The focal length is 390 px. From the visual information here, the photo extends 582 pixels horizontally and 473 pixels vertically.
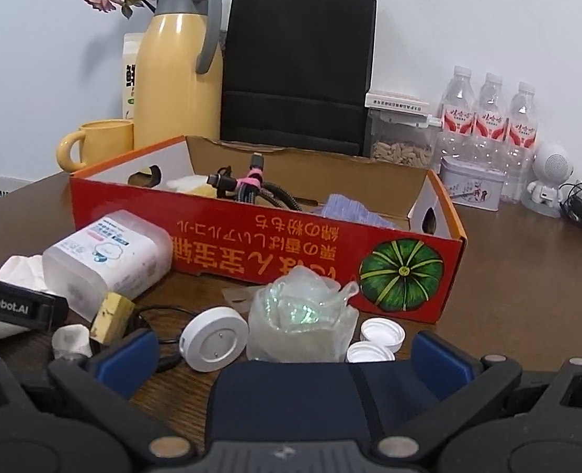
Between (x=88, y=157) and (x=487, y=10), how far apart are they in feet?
2.436

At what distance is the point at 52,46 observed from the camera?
810 mm

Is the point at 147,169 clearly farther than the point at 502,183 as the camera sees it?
No

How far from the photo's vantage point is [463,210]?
561 millimetres

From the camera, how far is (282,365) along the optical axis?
181 mm

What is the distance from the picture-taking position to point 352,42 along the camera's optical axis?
55.5 cm

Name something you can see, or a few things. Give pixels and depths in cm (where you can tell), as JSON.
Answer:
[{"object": "yellow thermos", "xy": [178, 83], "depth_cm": 51.0}, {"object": "yellow block", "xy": [113, 314], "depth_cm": 20.5}, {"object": "white round puck", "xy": [215, 340], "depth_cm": 20.4}, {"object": "red box", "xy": [264, 251], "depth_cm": 28.1}, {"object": "crumpled clear bag", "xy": [301, 319]}, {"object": "dark blue pouch", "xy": [306, 403]}]

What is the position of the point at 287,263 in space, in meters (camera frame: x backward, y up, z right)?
(-0.281, -0.020, -0.002)

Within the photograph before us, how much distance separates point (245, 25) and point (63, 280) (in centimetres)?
54.2

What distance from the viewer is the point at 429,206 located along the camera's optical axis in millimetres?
389

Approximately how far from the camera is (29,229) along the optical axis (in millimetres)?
359

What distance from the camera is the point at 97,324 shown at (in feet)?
0.664

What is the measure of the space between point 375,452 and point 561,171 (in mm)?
716

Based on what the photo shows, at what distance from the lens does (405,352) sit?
0.243 meters

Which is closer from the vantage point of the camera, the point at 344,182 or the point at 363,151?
the point at 344,182

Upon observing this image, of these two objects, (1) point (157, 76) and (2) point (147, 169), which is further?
(1) point (157, 76)

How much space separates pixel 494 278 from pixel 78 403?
0.383 meters

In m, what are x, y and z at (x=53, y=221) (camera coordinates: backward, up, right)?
(-0.387, 0.018, -0.272)
